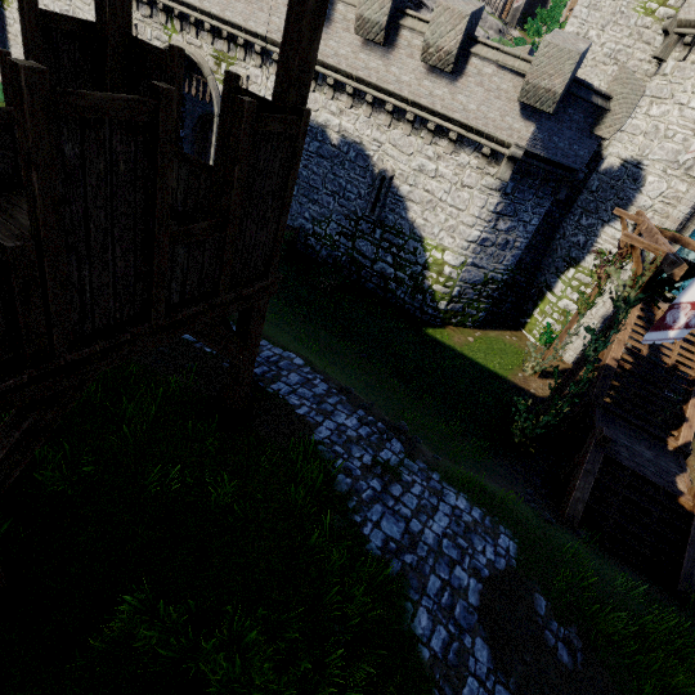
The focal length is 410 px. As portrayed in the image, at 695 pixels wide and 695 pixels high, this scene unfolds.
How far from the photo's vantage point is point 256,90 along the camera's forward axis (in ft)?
66.4

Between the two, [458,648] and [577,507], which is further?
[577,507]

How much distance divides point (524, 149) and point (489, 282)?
6.14 meters

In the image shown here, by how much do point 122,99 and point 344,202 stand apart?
17.9m

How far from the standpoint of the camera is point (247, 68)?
20050mm

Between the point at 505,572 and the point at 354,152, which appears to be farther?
the point at 354,152

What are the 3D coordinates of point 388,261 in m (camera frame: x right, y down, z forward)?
(2.06, -4.19, 20.20)

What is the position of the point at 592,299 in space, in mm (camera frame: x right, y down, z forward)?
(10294, -2013, 16609)

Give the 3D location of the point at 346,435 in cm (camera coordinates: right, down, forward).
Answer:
(2, 179, 833)

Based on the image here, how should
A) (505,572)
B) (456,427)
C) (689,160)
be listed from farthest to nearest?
(689,160), (456,427), (505,572)

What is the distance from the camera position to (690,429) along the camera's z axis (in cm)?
1317

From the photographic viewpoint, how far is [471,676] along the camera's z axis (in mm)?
5603

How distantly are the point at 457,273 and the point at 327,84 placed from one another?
9993mm

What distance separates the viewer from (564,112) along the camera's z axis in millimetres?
14700

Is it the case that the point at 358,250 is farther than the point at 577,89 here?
Yes

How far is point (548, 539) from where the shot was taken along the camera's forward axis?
330 inches

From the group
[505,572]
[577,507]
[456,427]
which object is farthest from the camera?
[456,427]

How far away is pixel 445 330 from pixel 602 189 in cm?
993

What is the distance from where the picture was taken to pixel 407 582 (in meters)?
6.13

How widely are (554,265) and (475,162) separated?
317 inches

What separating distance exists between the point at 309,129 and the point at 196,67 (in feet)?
25.5

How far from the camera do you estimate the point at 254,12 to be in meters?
18.4

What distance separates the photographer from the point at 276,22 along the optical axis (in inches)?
712
